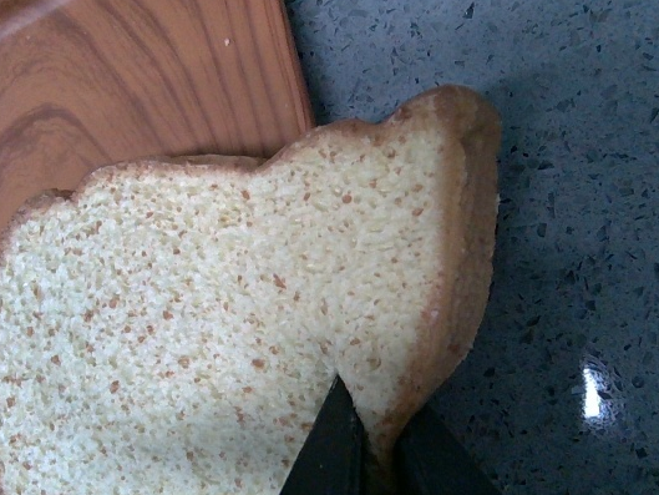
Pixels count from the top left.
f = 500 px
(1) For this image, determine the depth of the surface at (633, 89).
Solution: The surface at (633, 89) sits about 4.3 inches away.
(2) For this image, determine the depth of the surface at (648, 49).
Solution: The surface at (648, 49) sits about 4.2 inches away.
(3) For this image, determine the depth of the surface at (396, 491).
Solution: The surface at (396, 491) sits about 3.0 inches away.
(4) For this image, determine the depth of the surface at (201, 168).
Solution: The surface at (201, 168) sits about 4.2 inches away.
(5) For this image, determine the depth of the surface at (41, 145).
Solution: The surface at (41, 145) sits about 6.1 inches away.
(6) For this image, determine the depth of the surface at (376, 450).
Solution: The surface at (376, 450) sits about 3.2 inches away.
